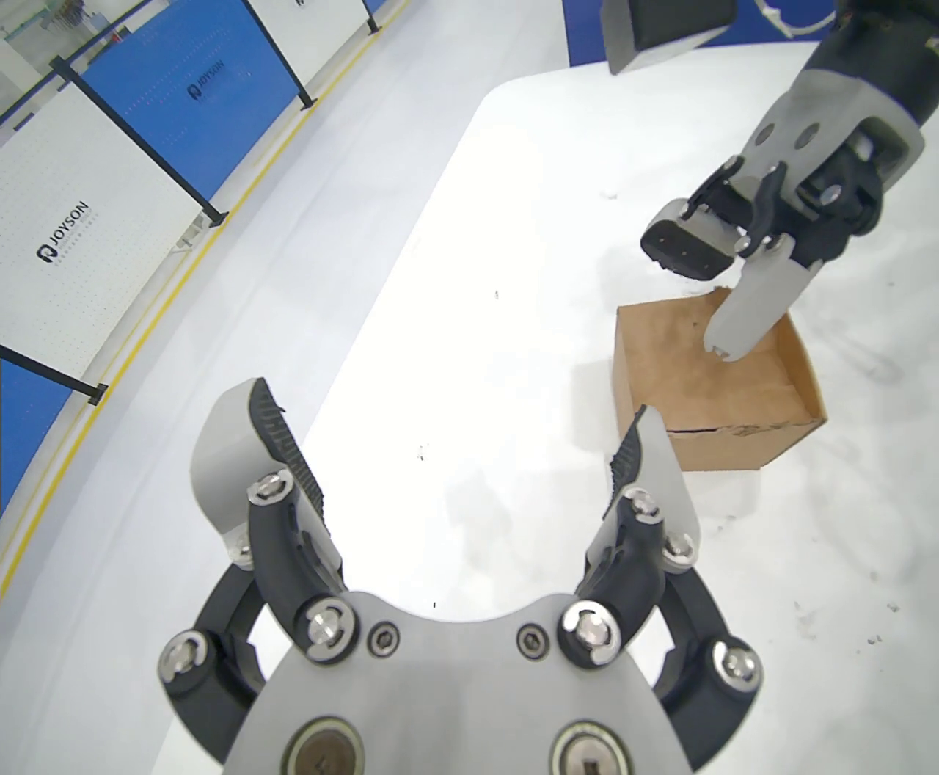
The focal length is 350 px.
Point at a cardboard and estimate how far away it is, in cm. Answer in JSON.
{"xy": [735, 415], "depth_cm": 17.0}
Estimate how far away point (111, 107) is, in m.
1.78
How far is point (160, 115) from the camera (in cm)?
200.2
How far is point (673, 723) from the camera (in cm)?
5.7
